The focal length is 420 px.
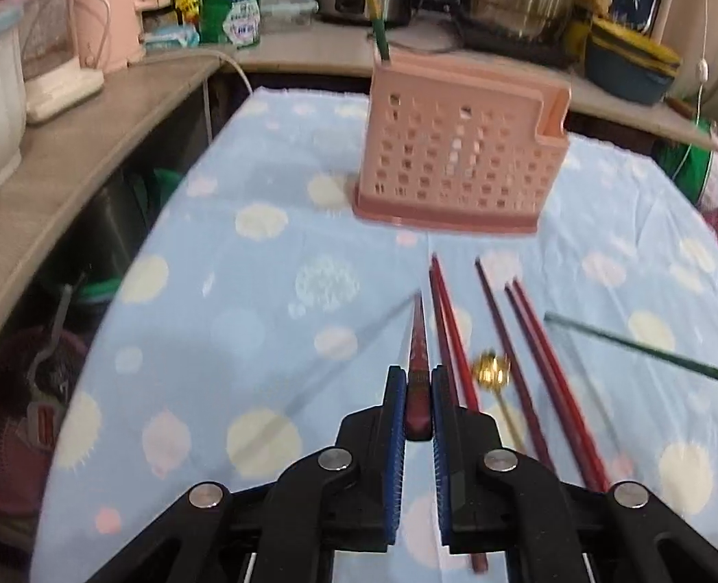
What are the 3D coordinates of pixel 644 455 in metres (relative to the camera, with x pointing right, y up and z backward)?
(0.199, -0.123, -0.236)

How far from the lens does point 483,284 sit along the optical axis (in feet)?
1.114

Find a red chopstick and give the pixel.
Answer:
(417, 343)

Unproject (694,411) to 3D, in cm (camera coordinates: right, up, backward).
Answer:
(27.0, -10.5, -25.6)

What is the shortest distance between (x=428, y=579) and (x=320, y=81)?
0.737 m

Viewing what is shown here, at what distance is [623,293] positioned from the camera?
1.111ft

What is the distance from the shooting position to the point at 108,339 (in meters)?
0.278

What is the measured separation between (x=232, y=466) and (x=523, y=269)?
28.3 cm

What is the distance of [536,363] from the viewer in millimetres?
289

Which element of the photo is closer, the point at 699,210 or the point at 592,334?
the point at 592,334

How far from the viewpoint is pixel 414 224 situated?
0.380 m

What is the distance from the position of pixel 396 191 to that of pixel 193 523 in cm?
33.2

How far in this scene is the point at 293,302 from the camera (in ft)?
1.029

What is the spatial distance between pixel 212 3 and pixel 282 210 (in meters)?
0.533

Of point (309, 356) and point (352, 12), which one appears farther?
point (352, 12)

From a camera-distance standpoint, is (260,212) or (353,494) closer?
(353,494)

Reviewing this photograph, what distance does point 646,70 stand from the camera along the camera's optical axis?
0.635 meters

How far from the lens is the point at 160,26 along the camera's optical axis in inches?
28.01
